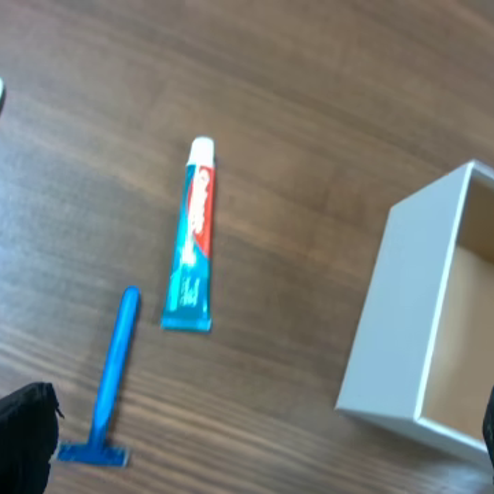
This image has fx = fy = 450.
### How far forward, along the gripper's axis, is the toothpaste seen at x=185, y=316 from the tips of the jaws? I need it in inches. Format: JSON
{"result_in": 7.5}

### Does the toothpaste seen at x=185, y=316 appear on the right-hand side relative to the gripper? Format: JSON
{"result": false}

